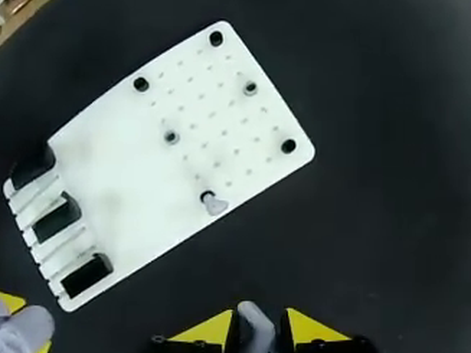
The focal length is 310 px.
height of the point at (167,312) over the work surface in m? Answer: 0.000
